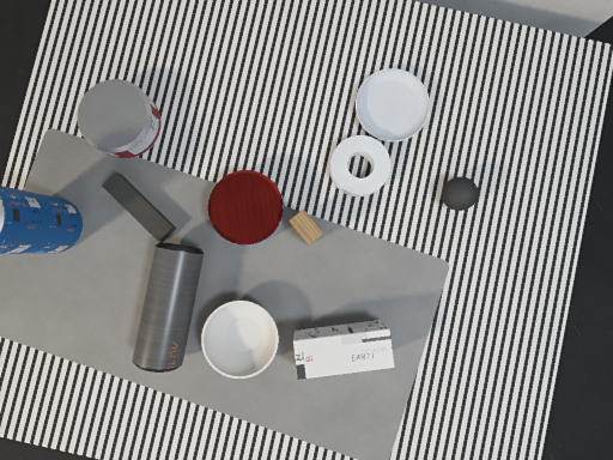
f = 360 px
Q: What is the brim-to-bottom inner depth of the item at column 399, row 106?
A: 10 mm
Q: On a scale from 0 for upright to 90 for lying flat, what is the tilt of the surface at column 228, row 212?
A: 90°
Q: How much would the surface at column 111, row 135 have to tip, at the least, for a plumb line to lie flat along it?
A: 90°
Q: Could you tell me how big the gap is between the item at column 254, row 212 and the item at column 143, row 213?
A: 47 mm
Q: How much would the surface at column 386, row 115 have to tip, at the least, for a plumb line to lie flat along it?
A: 90°
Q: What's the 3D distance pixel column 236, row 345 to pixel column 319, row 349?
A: 106 mm
